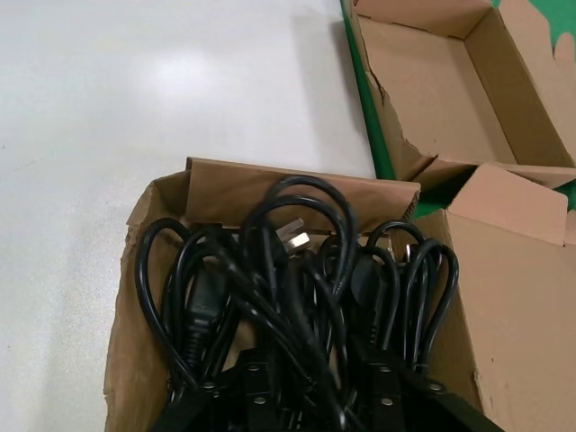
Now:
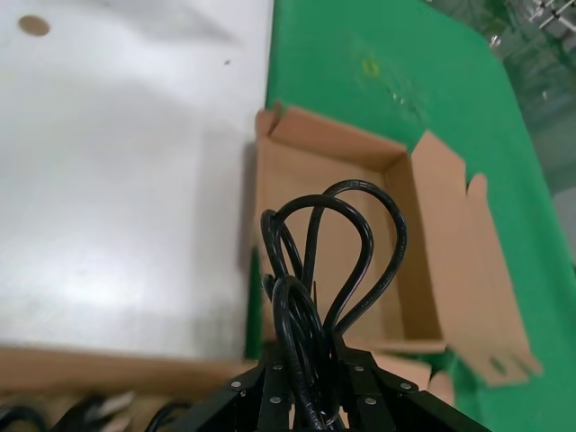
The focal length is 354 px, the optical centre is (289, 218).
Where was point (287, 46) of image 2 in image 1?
out of view
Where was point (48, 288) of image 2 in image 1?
[197, 150]
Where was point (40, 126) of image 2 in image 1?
[151, 22]
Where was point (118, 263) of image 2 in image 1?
[249, 128]
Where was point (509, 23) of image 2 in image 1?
out of view
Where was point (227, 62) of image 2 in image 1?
out of view
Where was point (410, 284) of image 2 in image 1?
[522, 132]
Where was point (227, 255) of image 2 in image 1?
[342, 117]
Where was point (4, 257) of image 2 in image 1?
[155, 128]
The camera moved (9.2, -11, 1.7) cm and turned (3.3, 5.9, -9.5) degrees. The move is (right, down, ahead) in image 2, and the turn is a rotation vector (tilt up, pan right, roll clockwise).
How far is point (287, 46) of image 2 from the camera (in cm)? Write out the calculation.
Match in image 1: out of view, so can't triangulate
Depth by eye ≈ 50.8 cm
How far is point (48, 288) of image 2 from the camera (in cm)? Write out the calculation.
Match in image 1: (197, 150)
Lens distortion: small
Without the rotation = (197, 150) rotated by (-3.3, -5.9, 9.5) degrees = (170, 152)
Disparity in y = 152 - 288 = -136 px
Pixels from centre = 152 - 218 = -66 px
Depth = (focal length * move down - pixels from centre * move ahead) / disparity = (354 * (-11) - (-66) * 1.7) / (-136) = (-3894 - (-112.2)) / (-136) = -3781.8 / (-136) = 27.8 cm
